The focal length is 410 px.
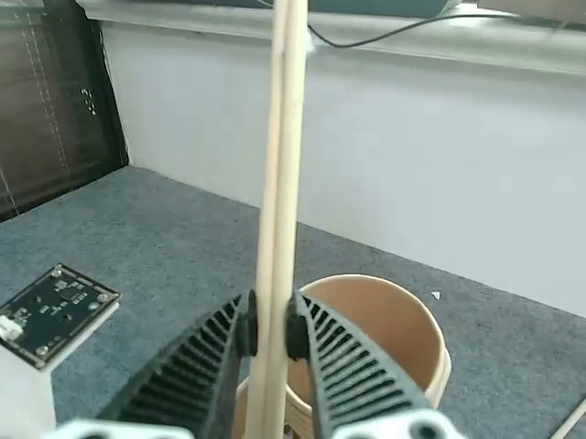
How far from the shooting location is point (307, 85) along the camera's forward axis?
48.2 centimetres

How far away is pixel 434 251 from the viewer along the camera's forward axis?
48.8cm

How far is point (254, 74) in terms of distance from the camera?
0.52m

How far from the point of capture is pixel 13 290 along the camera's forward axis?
18.18 inches

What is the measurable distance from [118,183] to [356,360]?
0.67 meters

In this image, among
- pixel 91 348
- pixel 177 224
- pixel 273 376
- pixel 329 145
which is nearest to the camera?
pixel 273 376

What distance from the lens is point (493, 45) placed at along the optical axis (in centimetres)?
34.8

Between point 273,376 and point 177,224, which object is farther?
point 177,224

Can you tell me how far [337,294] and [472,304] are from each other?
0.970 ft

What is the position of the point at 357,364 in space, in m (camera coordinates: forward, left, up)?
(0.092, -0.012, -0.032)

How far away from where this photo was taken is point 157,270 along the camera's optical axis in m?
0.49

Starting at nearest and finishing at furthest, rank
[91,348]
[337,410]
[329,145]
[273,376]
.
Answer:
[337,410] < [273,376] < [91,348] < [329,145]

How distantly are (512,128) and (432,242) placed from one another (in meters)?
0.15

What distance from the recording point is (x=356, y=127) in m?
0.47

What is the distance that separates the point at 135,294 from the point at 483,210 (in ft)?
1.26

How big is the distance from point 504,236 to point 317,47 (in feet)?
0.93

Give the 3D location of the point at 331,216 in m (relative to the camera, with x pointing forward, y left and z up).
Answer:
(0.549, -0.037, 0.005)

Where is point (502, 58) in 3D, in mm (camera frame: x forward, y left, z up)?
(350, -167, 136)

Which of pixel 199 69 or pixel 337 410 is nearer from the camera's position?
pixel 337 410

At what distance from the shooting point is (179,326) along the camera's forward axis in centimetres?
41.6

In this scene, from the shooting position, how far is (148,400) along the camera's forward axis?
81 millimetres

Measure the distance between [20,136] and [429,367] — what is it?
0.63 m

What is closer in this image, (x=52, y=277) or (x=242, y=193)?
(x=52, y=277)
